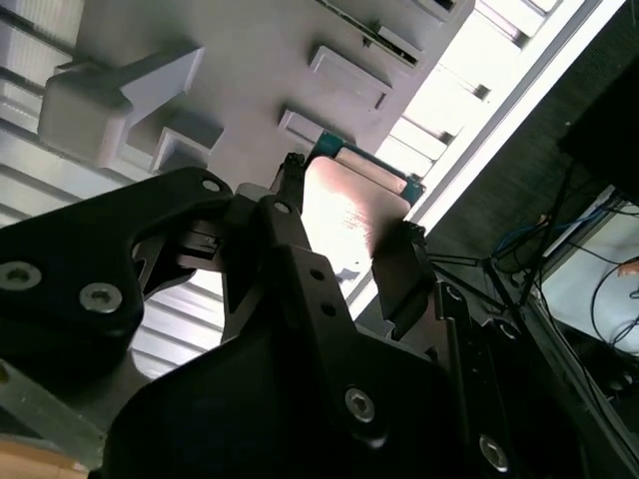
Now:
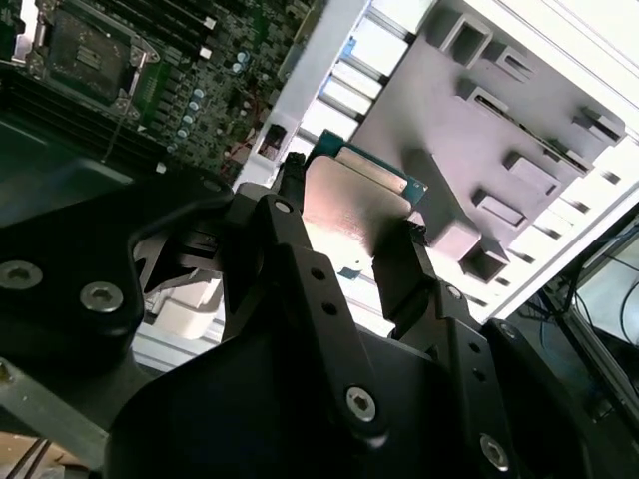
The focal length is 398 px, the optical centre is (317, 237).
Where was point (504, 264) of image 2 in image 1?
hidden
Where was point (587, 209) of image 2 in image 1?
[450, 138]
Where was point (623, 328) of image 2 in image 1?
[594, 324]
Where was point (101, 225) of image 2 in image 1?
on the gripper
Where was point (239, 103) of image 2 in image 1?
out of view
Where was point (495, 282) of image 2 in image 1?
hidden
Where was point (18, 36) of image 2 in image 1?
out of view
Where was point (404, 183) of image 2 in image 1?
moved
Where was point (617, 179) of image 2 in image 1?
[483, 90]
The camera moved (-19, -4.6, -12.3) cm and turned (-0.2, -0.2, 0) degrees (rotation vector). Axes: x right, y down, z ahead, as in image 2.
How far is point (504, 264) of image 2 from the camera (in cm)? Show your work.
Same point in image 1: hidden, so can't triangulate
Estimated depth ≈ 41.1 cm
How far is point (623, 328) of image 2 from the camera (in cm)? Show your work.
Same point in image 1: (594, 324)
Lens distortion: small
Without the rotation = (594, 324) rotated by (0.2, 0.2, 0) degrees = (596, 323)
Disparity in x = 596 - 623 = -27 px
Pixels from centre = 596 - 317 = 279 px
Depth = (focal length * move right - pixels from centre * move ahead) / disparity = (398 * (-19) - 279 * (-12.3)) / (-27) = (-7562 - (-3431.7)) / (-27) = -4130.3 / (-27) = 153.0 cm
